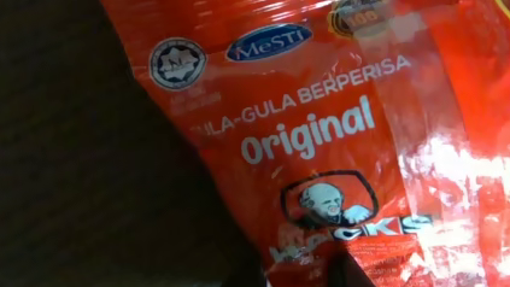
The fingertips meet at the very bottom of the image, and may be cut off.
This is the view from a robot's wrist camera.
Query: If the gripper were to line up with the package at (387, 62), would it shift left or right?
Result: right
